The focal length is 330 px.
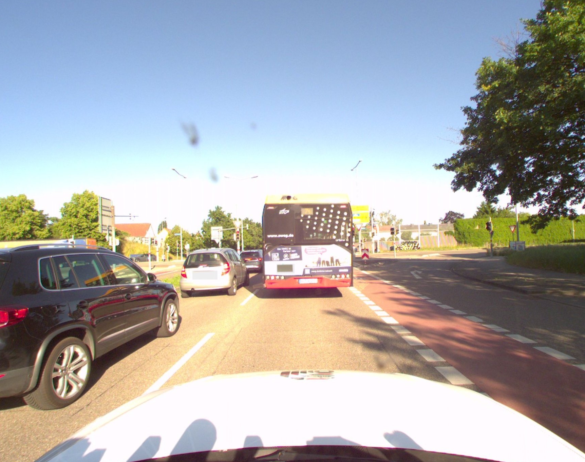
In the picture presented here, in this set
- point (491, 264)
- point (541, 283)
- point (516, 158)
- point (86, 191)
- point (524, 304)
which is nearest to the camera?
point (524, 304)

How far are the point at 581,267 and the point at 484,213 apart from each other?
229 ft

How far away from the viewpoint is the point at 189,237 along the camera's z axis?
71566mm

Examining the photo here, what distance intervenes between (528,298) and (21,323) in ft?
36.0

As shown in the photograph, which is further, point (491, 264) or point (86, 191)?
point (86, 191)

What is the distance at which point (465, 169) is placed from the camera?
12.4m

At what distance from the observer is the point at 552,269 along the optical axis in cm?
1411

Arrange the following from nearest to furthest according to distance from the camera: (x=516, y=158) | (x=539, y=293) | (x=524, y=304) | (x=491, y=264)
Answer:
1. (x=524, y=304)
2. (x=539, y=293)
3. (x=516, y=158)
4. (x=491, y=264)

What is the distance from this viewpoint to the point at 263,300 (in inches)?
367

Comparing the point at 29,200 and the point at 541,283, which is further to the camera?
the point at 29,200

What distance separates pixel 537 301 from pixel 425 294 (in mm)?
2801

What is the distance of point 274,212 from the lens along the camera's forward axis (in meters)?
9.27

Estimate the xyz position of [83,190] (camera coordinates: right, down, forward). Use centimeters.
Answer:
(-3638, -685, 5911)

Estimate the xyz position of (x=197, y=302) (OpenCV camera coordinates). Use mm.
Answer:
(-2719, 2052, 9547)

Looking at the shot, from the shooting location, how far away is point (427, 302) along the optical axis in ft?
27.8

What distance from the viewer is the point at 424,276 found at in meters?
15.2

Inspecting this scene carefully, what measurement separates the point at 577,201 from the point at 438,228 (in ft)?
167

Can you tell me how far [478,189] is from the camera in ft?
46.5

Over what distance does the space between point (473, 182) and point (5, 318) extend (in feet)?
50.0

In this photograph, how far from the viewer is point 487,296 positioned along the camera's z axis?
936 cm

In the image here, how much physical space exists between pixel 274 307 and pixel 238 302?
1.63 m

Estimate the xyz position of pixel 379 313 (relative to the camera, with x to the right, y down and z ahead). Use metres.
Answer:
(1.95, 1.83, 7.21)

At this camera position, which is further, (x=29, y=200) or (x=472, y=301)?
(x=29, y=200)
